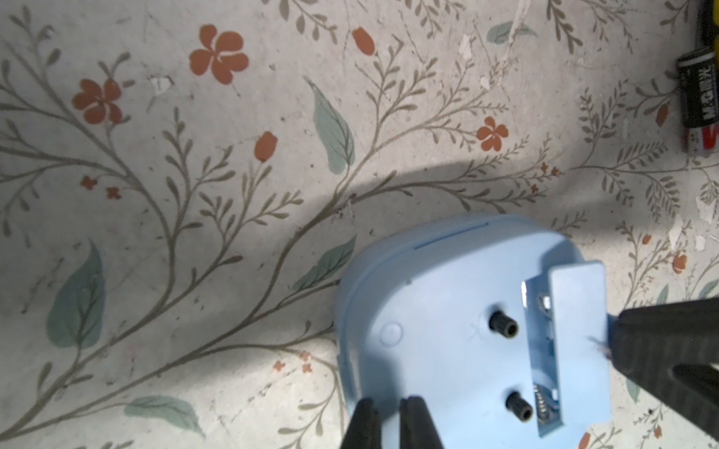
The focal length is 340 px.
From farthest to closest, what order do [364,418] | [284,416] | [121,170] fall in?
1. [284,416]
2. [121,170]
3. [364,418]

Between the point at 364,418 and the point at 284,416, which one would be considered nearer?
the point at 364,418

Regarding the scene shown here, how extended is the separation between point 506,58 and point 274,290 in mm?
124

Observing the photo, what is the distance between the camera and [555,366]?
106 millimetres

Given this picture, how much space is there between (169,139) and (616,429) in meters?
0.26

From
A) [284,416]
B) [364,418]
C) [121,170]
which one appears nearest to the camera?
[364,418]

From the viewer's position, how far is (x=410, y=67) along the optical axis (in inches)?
4.91

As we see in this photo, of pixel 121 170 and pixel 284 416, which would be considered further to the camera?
pixel 284 416

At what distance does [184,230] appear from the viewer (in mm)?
114

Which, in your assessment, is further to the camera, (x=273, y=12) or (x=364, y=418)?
(x=273, y=12)

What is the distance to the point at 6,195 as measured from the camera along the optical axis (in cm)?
10.2

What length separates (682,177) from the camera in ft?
0.56

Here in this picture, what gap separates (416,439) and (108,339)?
99 mm

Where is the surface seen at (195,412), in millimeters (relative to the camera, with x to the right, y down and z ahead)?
(-56, 61, 124)

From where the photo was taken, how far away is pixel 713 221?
0.594 feet

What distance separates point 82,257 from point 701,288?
29.5cm

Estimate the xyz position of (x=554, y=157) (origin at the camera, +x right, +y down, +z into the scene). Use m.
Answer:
(0.087, -0.028, 0.147)

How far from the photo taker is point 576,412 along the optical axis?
10.5cm

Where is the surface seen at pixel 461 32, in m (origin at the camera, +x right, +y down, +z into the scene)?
(0.039, -0.069, 0.128)

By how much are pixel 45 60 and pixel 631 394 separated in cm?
28.6

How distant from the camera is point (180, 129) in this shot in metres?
0.11

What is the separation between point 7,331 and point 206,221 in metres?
0.06

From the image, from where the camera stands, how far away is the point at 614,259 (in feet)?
0.54
